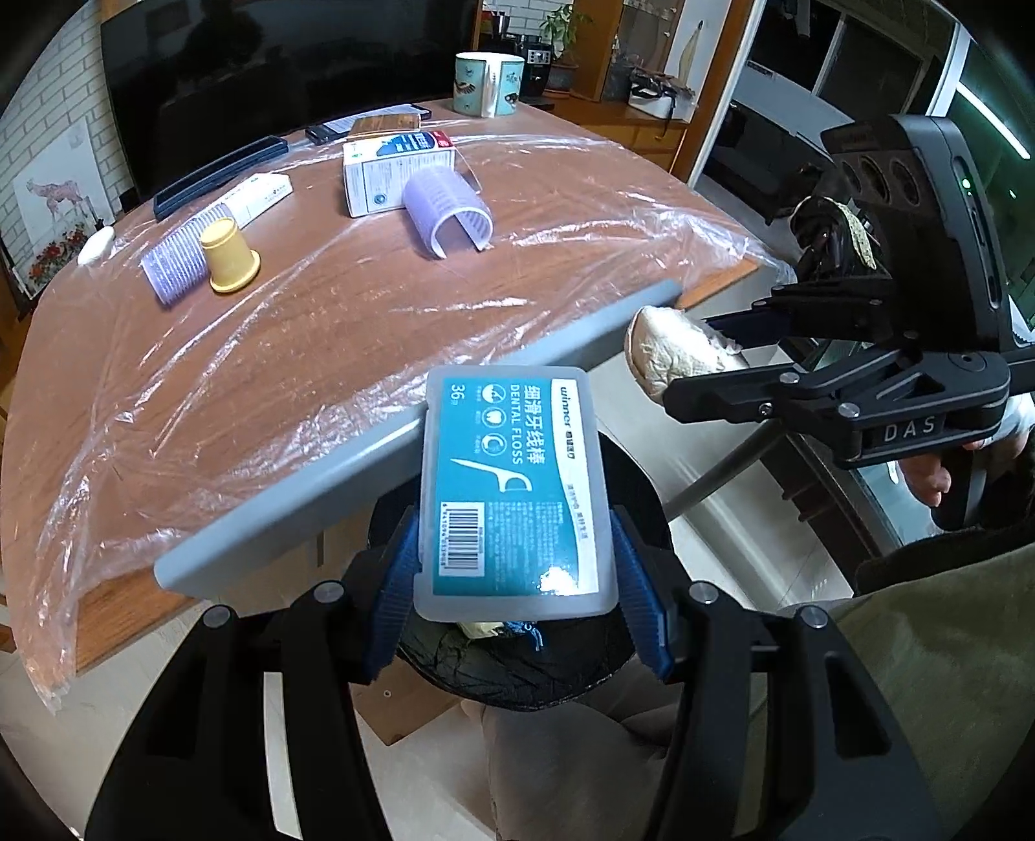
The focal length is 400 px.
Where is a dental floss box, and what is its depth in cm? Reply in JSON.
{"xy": [515, 492], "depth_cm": 10.7}
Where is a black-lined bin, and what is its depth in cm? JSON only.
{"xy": [638, 492], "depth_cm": 31.6}
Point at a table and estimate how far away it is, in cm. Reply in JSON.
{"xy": [324, 311], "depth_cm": 19.2}
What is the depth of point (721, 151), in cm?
225.7
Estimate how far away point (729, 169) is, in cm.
218.8
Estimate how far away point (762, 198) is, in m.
2.138
